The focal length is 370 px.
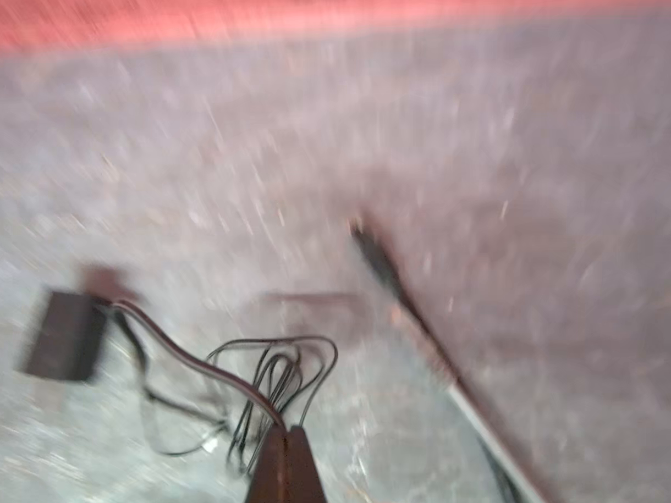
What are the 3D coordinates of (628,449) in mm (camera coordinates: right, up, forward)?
(129, -83, 193)

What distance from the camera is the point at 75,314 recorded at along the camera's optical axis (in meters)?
0.198

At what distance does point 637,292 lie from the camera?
214mm

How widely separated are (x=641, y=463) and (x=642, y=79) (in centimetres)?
20.2

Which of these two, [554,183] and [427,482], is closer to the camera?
[427,482]

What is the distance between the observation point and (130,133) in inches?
10.61

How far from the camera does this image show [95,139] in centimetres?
27.0

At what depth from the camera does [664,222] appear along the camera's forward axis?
22.4 cm

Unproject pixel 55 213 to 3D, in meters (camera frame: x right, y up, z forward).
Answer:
(-0.213, 0.027, 0.250)

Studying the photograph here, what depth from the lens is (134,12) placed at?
1.003 ft

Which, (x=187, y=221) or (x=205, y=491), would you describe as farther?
(x=187, y=221)

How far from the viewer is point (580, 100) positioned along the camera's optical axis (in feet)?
0.823

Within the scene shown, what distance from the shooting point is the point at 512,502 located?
185 mm

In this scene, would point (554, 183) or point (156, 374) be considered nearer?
point (156, 374)

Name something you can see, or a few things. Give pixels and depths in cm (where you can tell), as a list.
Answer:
- thin cord (210,373)
- black adapter (62,340): 19.4 cm

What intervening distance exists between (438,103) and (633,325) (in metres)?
0.157

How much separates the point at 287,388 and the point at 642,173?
0.226 meters

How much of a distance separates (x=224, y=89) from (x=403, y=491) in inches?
10.61
